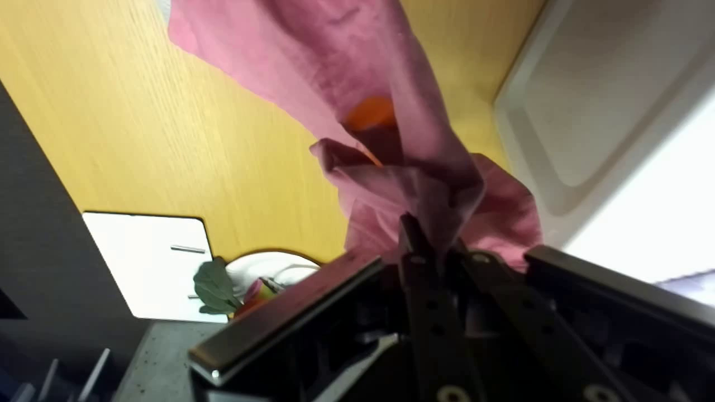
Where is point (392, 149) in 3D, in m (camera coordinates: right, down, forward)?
(0.016, -0.024, 0.185)

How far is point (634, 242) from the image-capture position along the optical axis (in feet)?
0.885

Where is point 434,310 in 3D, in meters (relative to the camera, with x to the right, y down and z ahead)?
(0.018, 0.025, 0.096)

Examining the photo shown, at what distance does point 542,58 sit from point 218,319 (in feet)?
2.499

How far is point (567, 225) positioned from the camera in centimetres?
29.2

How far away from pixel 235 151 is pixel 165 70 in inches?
5.30

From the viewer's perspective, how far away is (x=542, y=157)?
1.156 ft

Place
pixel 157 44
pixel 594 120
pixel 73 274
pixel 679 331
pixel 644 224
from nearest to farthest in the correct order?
1. pixel 679 331
2. pixel 644 224
3. pixel 594 120
4. pixel 157 44
5. pixel 73 274

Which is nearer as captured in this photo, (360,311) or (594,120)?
(360,311)

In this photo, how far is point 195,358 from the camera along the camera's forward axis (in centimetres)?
8.5

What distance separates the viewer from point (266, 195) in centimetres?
63.6

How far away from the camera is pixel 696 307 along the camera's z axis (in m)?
0.103

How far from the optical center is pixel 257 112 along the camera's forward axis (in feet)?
1.773

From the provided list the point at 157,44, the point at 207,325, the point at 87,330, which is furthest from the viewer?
the point at 87,330

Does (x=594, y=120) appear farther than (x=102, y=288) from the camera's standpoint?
No

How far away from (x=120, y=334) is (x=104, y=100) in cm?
239.7

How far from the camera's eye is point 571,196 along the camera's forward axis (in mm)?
296

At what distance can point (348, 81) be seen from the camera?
18.4 cm

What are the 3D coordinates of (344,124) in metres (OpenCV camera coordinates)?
(-0.006, -0.036, 0.190)

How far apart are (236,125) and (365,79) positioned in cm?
41.4

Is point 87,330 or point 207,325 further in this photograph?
point 87,330

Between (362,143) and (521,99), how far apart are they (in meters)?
0.307

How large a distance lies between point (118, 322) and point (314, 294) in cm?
273.7
